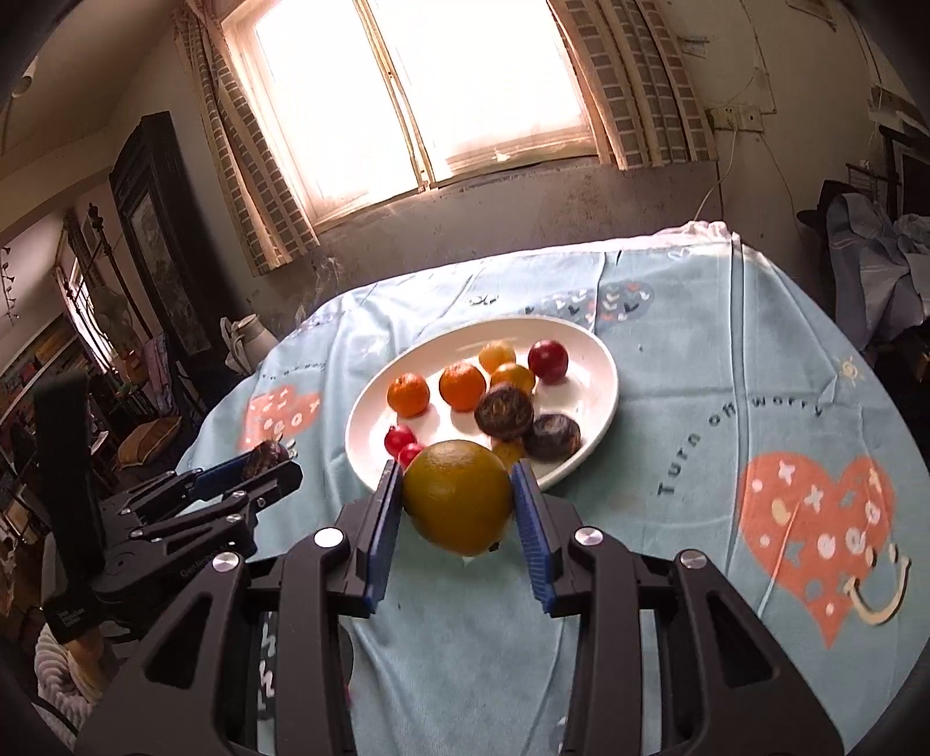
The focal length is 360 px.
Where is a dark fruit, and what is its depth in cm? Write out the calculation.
Location: (553, 437)
Endpoints: (523, 442), (580, 433)
Size in the image = sqrt((580 - 523)^2 + (442 - 433)^2) = 58 px
Real size: about 4.2 cm
Distance = focal length * real size / size in the image = 360 * 4.2 / 58 = 26.1 cm
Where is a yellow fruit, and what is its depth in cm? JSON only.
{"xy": [457, 487], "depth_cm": 10.7}
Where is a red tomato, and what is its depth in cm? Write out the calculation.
Location: (547, 358)
Endpoints: (534, 344), (564, 375)
Size in the image = sqrt((564 - 534)^2 + (375 - 344)^2) = 43 px
Real size: about 4.0 cm
Distance = focal length * real size / size in the image = 360 * 4.0 / 43 = 33.5 cm
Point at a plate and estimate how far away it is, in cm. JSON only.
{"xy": [586, 395], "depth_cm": 30.7}
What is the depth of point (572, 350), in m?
0.349
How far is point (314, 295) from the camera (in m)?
1.236
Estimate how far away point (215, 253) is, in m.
1.348
